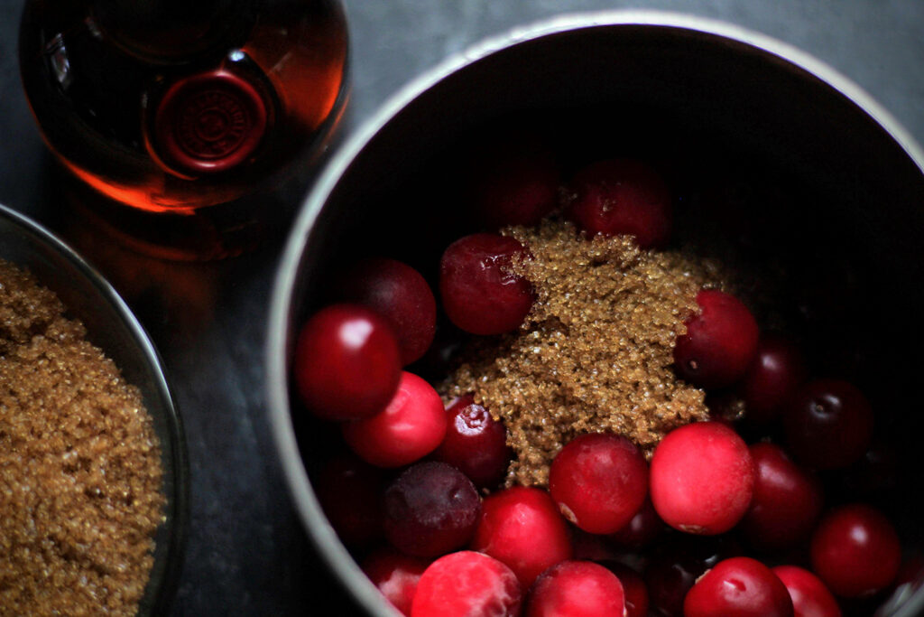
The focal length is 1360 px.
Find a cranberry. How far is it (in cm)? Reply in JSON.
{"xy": [346, 362], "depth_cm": 20.8}
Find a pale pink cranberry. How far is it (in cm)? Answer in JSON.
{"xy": [701, 478], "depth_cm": 21.7}
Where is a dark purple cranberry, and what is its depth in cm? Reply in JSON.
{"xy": [430, 509], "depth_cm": 21.7}
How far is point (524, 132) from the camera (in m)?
0.232
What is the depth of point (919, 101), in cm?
26.7
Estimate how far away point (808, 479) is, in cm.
23.0
